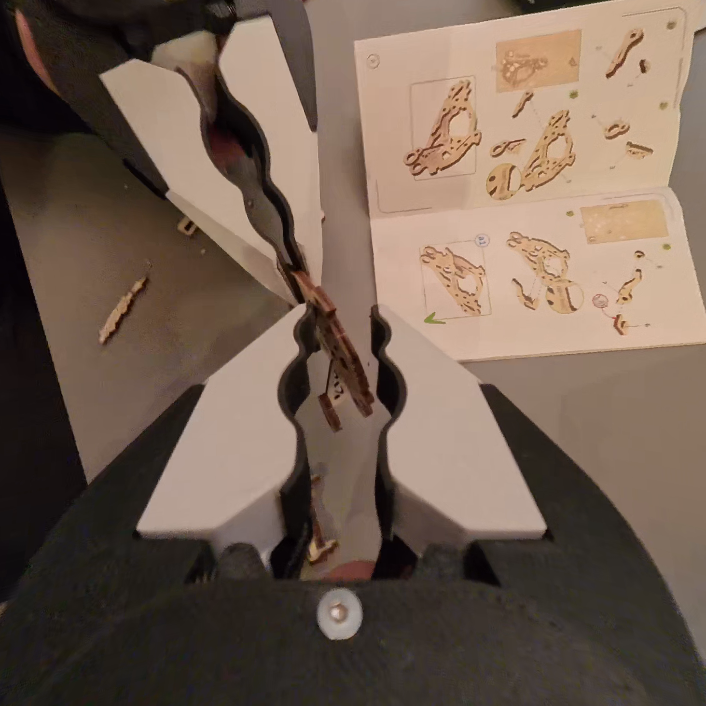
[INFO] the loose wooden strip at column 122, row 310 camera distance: 224 millimetres
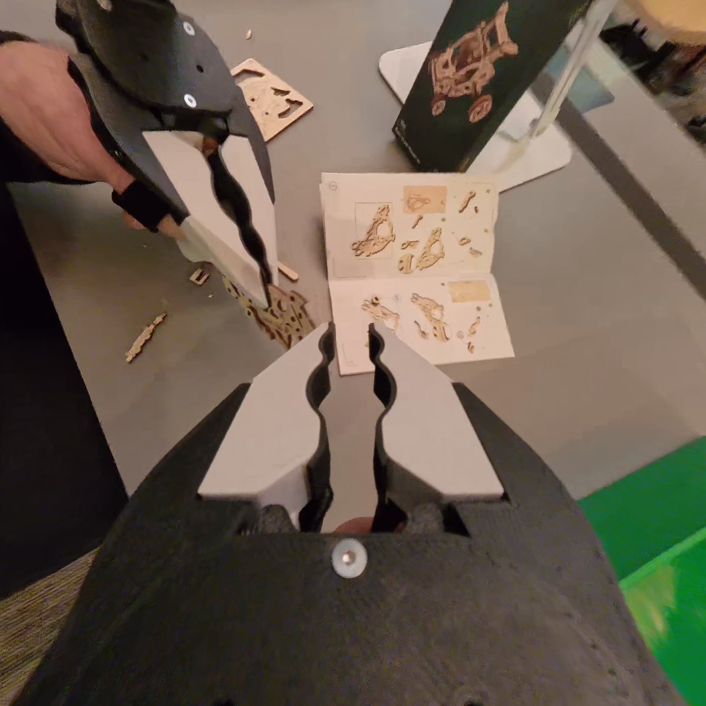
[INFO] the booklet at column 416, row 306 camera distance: 275 millimetres
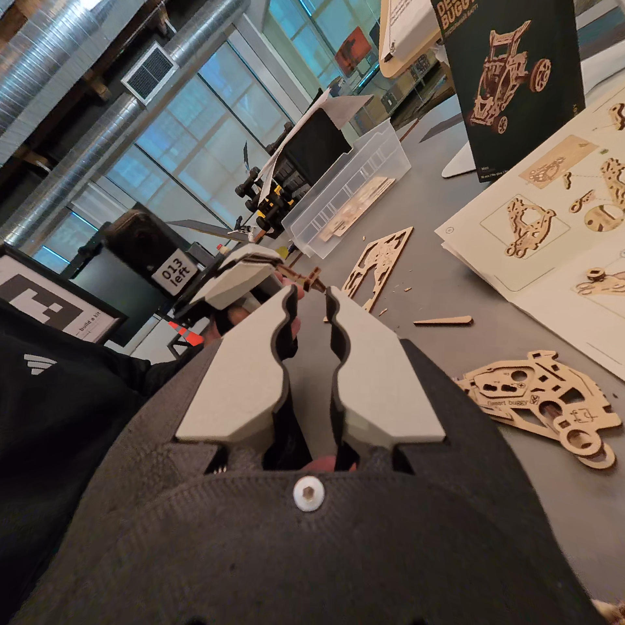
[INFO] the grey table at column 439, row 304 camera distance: 248 millimetres
